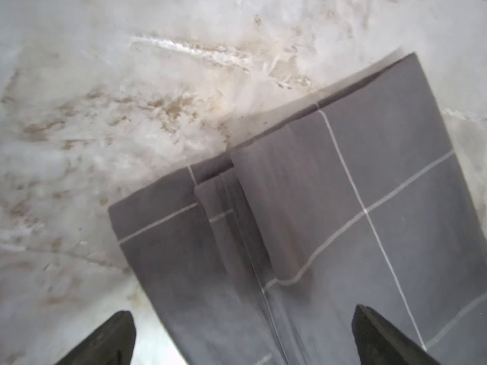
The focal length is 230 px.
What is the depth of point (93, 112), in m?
0.115
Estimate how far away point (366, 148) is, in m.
0.142
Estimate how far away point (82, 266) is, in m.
0.114
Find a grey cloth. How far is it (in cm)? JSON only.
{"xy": [326, 219], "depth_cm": 13.3}
